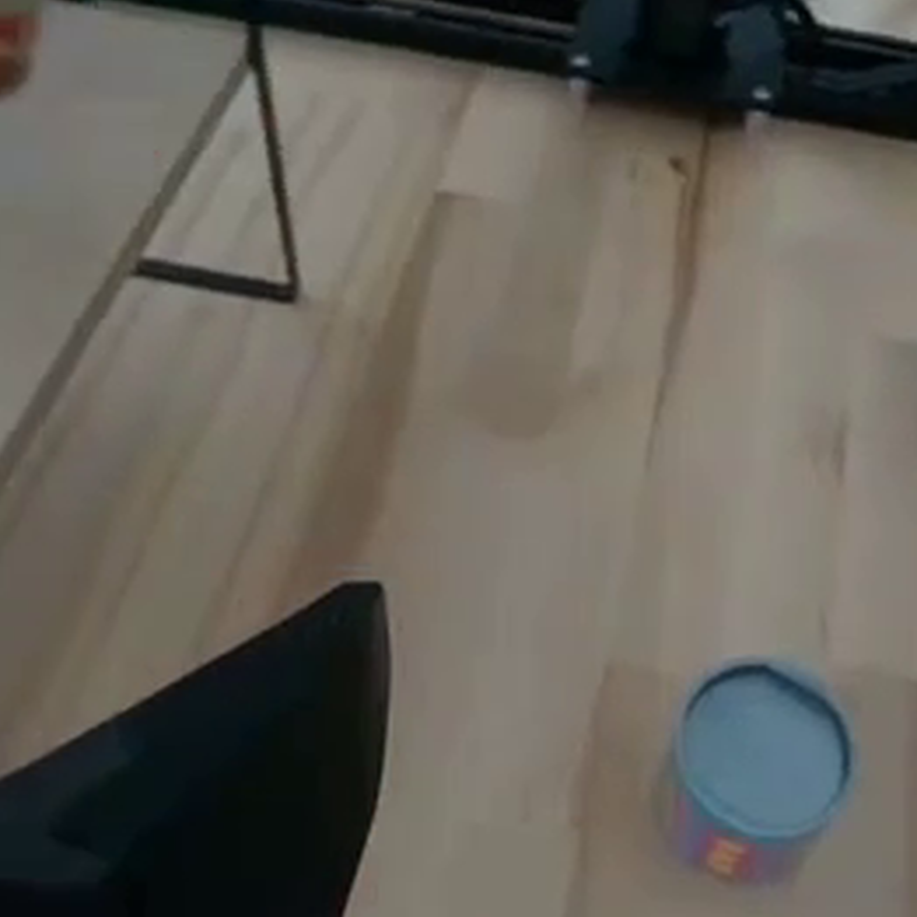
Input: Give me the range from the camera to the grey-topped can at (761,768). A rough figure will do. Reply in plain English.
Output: From the viewpoint of this photo, the grey-topped can at (761,768) is 39 centimetres away.
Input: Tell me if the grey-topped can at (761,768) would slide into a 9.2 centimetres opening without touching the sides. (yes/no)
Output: Yes
